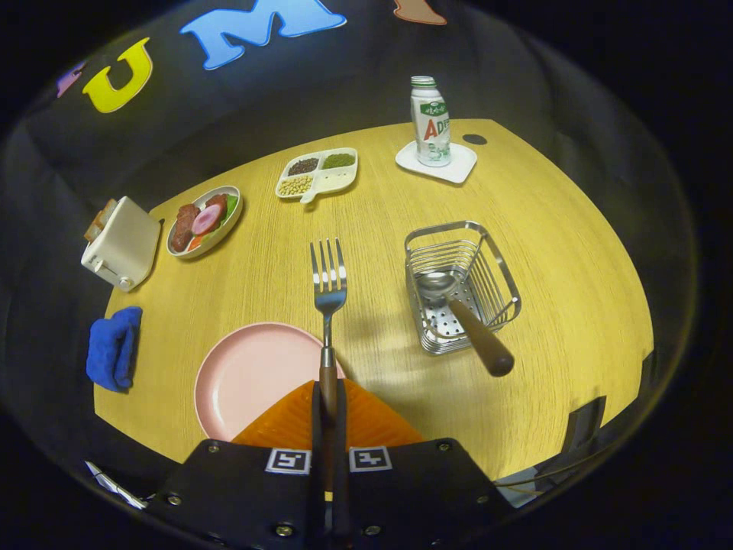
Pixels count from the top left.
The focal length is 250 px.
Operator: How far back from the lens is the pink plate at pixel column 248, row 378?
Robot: About 24.4 centimetres
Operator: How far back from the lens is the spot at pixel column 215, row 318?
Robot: About 31.0 centimetres
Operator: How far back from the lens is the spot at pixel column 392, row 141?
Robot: About 49.2 centimetres
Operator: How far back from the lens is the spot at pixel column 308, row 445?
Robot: About 7.1 centimetres
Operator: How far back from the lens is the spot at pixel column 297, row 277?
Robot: About 32.3 centimetres
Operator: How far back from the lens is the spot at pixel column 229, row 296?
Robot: About 32.9 centimetres
